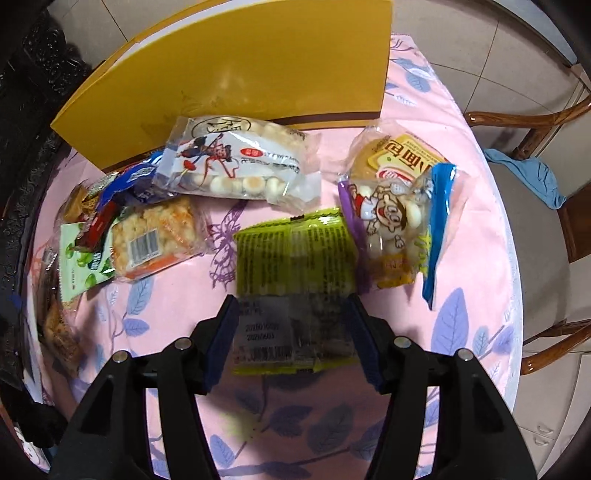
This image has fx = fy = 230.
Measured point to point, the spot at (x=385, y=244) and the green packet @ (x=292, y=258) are 5.4 centimeters apart.
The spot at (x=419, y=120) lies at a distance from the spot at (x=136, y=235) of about 25.9 centimeters.
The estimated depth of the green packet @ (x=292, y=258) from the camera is 13.4 centimeters.
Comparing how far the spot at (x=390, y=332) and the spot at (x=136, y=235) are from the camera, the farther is the spot at (x=136, y=235).
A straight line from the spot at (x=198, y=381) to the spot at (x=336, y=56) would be 18.4 centimeters long.
